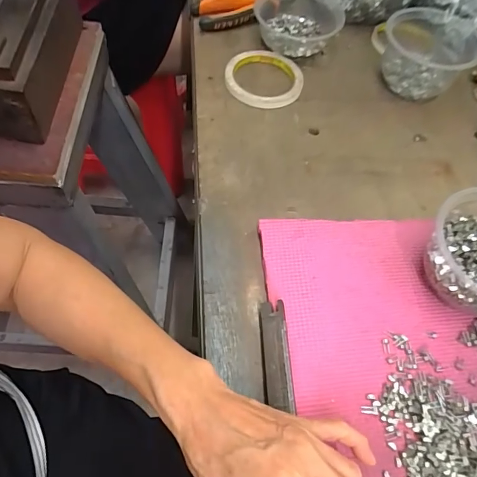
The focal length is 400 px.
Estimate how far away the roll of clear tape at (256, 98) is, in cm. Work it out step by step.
Endpoints: (224, 79), (303, 79)
Real span: about 10.1 cm
Span in pixels = 303 - 224 = 79 px
Distance = focal length * real span / span in pixels = 400 * 10.1 / 79 = 51.1 cm
